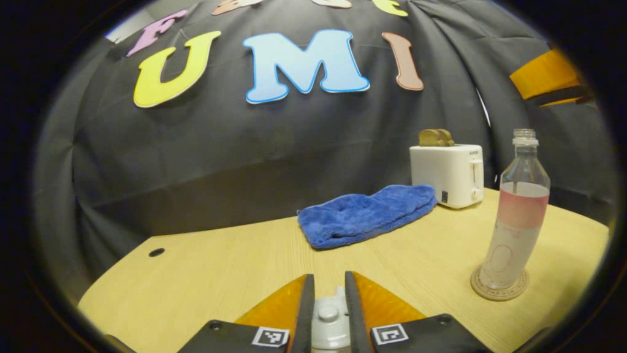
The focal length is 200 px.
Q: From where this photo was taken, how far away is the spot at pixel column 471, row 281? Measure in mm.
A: 156 millimetres
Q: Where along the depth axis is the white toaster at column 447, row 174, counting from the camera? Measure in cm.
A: 38.9 centimetres
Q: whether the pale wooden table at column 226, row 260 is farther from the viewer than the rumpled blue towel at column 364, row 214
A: nope
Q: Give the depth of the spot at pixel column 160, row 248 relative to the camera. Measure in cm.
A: 41.2 centimetres
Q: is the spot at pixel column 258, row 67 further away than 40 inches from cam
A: nope
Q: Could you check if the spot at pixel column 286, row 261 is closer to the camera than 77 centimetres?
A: yep
